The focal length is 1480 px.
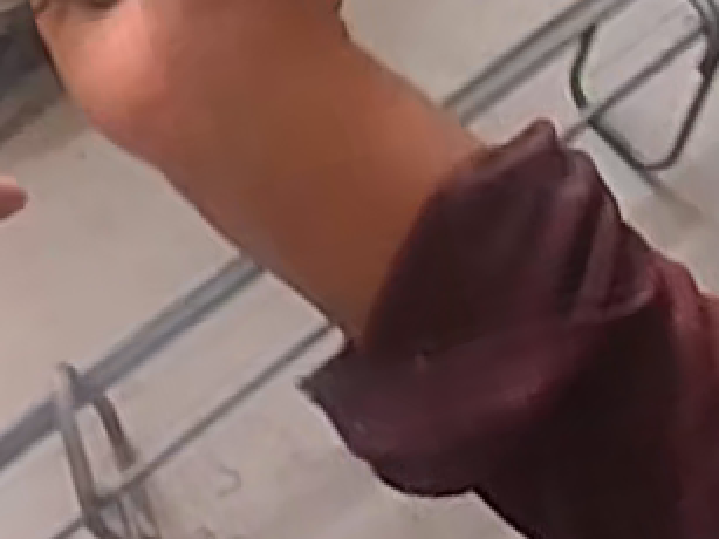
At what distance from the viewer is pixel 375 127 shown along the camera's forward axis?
0.350 m

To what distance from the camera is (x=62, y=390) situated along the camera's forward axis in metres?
0.732

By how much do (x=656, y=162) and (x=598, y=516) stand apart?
527 millimetres

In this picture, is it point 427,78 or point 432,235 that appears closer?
point 432,235

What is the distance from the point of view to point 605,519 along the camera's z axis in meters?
0.352

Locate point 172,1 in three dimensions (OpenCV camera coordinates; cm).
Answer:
(-4.2, -6.1, 34.4)

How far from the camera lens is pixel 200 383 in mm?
843

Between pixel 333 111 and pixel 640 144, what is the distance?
0.534 metres

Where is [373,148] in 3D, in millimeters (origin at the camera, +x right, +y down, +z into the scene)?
(3, -28, 349)

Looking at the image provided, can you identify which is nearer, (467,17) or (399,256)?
(399,256)

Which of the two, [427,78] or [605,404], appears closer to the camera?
[605,404]

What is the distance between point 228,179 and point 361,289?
42 mm

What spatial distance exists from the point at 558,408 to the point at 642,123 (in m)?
0.536

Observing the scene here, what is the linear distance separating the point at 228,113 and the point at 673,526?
0.141 meters

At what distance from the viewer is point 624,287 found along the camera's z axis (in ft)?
1.126

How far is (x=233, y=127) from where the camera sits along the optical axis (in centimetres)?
35.1

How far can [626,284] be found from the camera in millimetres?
343

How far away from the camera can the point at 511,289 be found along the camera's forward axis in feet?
1.127

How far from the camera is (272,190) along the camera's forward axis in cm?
35.7

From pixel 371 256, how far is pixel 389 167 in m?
0.023

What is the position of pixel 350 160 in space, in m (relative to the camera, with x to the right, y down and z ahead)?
(-0.002, -0.026, 0.349)
